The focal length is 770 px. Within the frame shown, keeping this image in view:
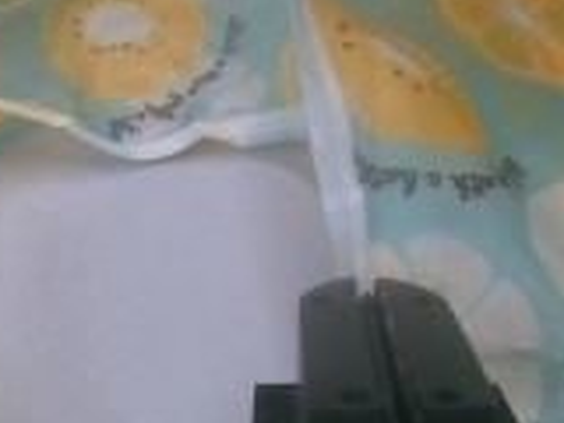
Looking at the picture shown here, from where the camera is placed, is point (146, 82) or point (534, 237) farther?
point (146, 82)

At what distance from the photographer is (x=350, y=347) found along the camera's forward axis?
0.09 metres

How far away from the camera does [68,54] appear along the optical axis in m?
0.21

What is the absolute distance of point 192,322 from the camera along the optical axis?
0.16 m

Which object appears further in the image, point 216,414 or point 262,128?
point 262,128

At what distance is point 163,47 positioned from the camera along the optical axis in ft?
0.69

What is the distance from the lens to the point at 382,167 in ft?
0.53

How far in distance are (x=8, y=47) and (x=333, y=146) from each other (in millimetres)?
102

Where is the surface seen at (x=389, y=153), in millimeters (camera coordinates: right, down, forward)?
(23, -12, 162)

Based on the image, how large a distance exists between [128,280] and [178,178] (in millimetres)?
30

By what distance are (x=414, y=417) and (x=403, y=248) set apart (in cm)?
7.5

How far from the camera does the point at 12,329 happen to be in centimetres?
17.2

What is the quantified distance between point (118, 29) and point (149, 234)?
6.4cm

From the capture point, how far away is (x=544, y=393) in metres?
0.12

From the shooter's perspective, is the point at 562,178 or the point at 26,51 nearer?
the point at 562,178

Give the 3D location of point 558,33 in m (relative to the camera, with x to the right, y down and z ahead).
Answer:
(0.058, -0.037, 0.165)

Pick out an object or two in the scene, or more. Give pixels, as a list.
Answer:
- thin white hem [340,206]

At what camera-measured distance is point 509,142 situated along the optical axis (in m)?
0.17
